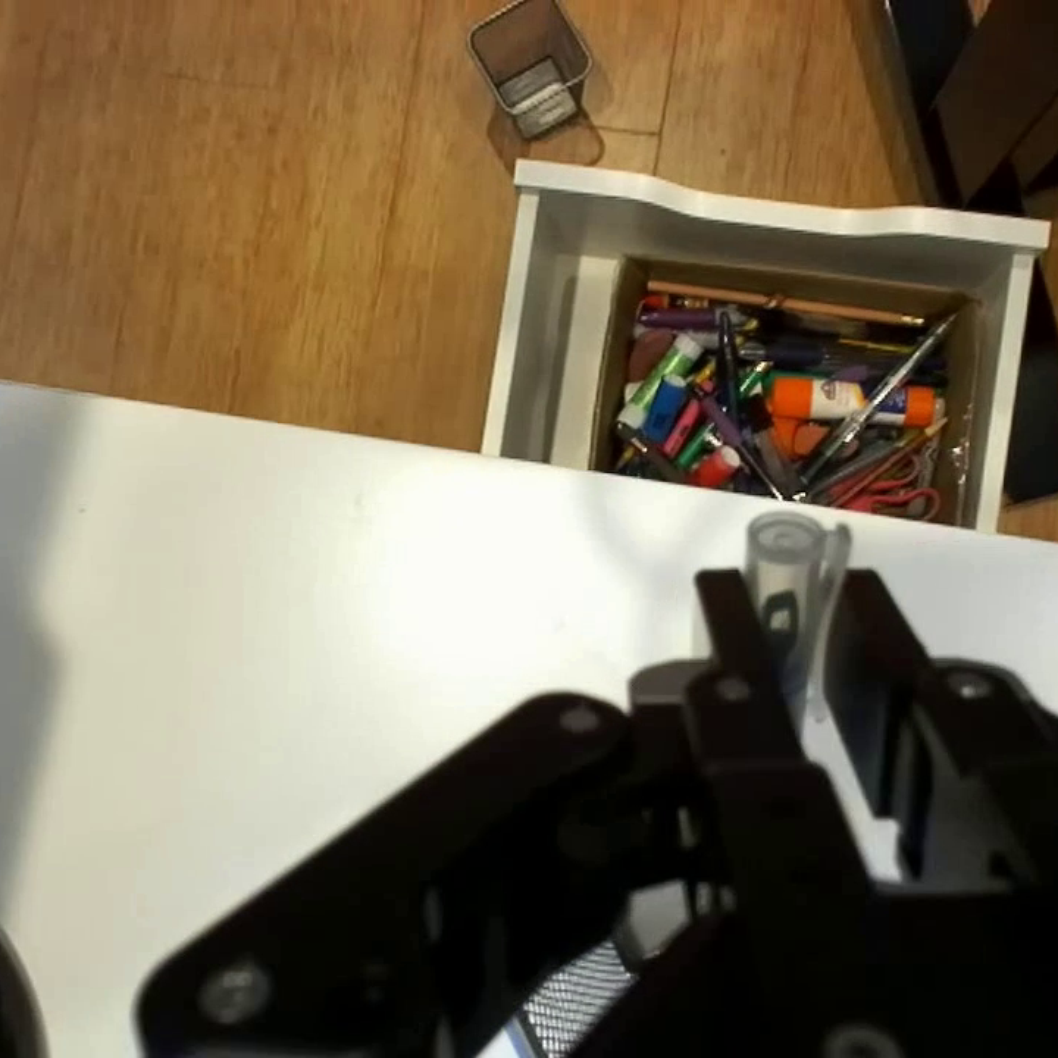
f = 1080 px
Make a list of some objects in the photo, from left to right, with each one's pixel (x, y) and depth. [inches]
black mesh pen holder: [535, 63], 45.0 in
white drawer: [578, 228], 28.6 in
orange glue stick: [805, 397], 27.9 in
pen: [817, 356], 27.9 in
red scissors: [891, 488], 28.1 in

